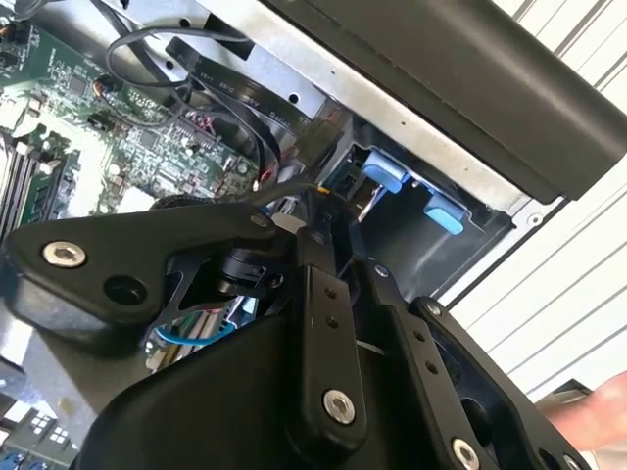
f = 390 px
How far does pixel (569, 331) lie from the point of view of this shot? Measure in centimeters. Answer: 36.7
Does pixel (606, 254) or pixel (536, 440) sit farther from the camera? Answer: pixel (606, 254)
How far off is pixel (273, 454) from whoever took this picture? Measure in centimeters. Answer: 6.2
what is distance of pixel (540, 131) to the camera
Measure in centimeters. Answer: 12.5
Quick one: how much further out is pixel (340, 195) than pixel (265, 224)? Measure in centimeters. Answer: 5.0
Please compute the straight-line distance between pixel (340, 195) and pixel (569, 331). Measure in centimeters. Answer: 33.0
